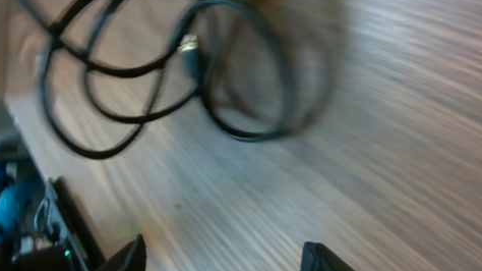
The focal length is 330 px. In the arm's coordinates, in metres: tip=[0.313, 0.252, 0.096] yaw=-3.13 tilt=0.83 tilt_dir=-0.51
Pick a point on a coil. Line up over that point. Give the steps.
Coil: pixel (181, 56)
Where the gripper would land: (369, 196)
Gap right in the picture ≈ -0.159 m
Gap up in the picture ≈ 0.092 m
Picture right, in the arm's axes = (cos(yaw), sin(yaw)) = (cos(-3.13), sin(-3.13)) = (-1.000, -0.012)
Picture up, in the arm's axes = (-sin(yaw), cos(yaw)) = (0.012, -1.000)
Move = gap right × picture right + gap up × picture up = -0.159 × (-1.000, -0.012) + 0.092 × (0.012, -1.000) = (0.160, -0.090) m
New position = tip + move = (0.313, 0.252) + (0.160, -0.090) = (0.473, 0.162) m
Distance to move = √(0.160² + (-0.090)²) = 0.184 m
Lined up before moving (within 0.02 m)? 0.184 ≥ 0.02, so no
